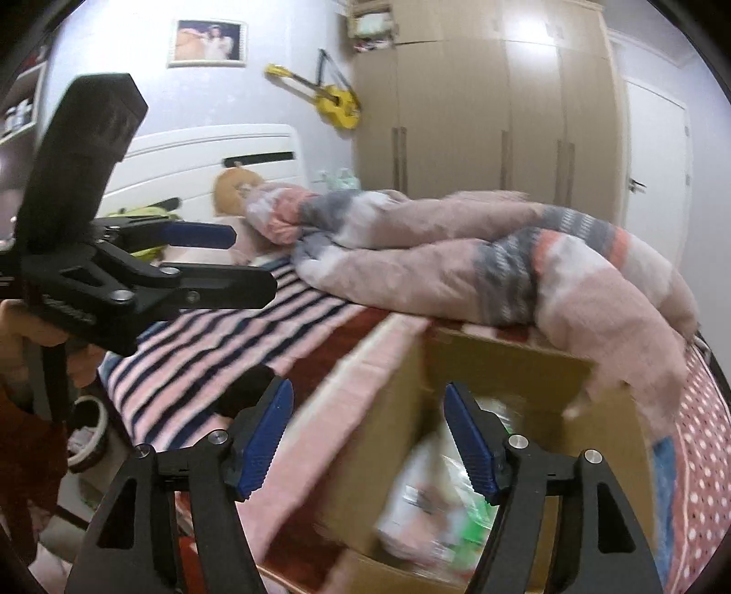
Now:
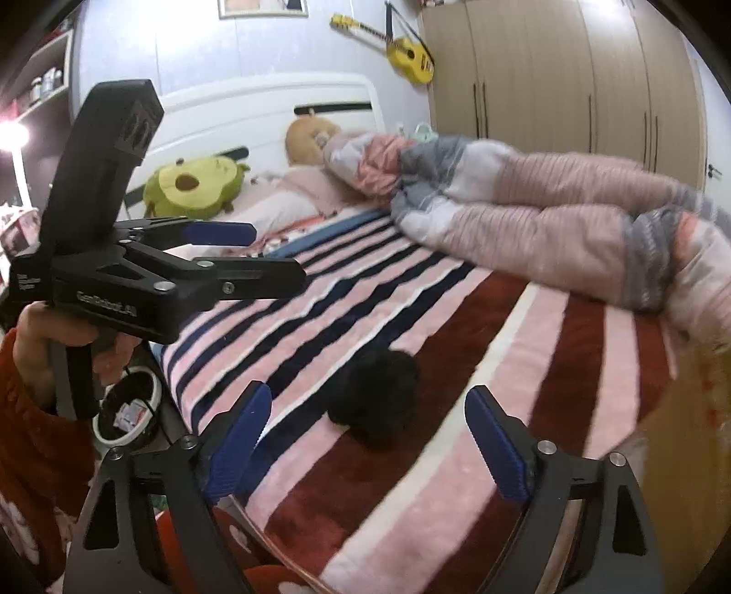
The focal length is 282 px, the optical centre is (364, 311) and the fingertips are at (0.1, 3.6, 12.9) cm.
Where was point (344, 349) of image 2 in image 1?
[236, 371]
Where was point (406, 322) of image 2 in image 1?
[284, 349]
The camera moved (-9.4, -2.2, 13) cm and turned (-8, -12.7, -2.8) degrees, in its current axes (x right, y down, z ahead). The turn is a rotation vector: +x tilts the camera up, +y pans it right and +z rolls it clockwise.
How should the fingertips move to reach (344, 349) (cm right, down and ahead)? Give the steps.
In image 1: (236, 371)
Lens distortion: too large to triangulate
Depth by eye ≈ 36.4 cm
Right of the camera = (x − centre x) × depth ÷ focal length = (344 − 364) × 36.4 ÷ 282 = -2.6 cm
Down from the camera = (y − centre y) × depth ÷ focal length = (349 − 311) × 36.4 ÷ 282 = 4.9 cm
Offset = (right, down, depth) − fingertips = (-2.6, 4.9, 36.4) − (0.1, 3.6, 12.9) = (-2.7, 1.3, 23.5) cm
Would closing now pinch that exact spot? no
